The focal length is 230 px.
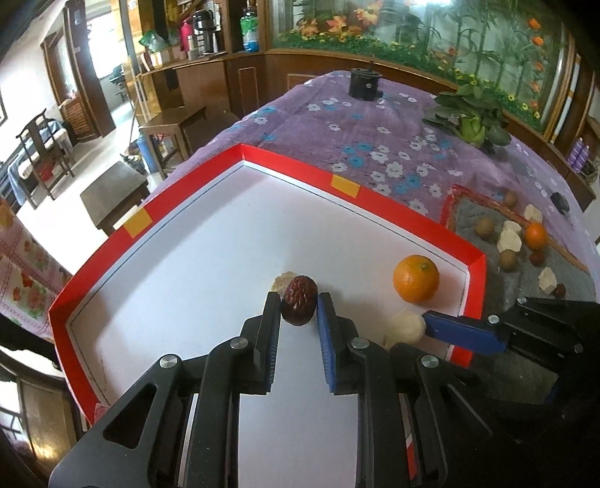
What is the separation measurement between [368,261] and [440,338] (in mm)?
79

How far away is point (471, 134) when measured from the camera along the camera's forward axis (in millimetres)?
293

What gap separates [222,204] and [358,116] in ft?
0.941

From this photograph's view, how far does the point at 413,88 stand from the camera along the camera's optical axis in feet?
1.623

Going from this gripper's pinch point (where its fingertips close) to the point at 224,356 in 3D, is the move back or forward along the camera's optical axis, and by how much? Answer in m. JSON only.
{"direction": "back", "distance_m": 0.060}

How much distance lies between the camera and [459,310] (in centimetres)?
14.1

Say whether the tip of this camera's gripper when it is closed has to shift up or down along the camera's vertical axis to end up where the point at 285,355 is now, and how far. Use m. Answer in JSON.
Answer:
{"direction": "down", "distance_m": 0.031}

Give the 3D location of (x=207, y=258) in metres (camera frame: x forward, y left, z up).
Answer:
(0.171, 0.070, -0.010)

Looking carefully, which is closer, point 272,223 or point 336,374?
point 336,374

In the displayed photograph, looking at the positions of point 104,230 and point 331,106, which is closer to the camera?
point 331,106

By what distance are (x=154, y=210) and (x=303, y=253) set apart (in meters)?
0.141

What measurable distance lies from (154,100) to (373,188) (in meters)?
2.087

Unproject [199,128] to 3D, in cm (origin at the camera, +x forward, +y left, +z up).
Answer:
(106.1, 53.0, 63.0)

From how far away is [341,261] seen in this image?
171mm

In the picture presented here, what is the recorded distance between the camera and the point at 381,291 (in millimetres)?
154

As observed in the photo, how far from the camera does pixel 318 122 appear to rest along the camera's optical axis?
0.320m

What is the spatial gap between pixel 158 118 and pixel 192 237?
4.823 ft

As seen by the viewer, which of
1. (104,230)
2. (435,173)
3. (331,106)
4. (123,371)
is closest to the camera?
(123,371)

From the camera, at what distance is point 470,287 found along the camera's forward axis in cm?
14.3

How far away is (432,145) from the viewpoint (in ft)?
0.975

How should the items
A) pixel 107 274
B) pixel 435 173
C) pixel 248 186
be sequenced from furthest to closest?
pixel 435 173
pixel 248 186
pixel 107 274

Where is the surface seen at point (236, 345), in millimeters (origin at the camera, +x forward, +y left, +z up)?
(78, 22, -37)

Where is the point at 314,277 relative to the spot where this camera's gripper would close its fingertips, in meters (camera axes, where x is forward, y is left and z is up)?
(0.032, -0.012, 0.012)

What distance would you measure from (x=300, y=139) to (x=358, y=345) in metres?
0.278

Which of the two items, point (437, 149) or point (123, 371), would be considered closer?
point (123, 371)

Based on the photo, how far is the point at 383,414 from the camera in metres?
0.048

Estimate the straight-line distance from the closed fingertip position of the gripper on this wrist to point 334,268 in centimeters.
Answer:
4.8
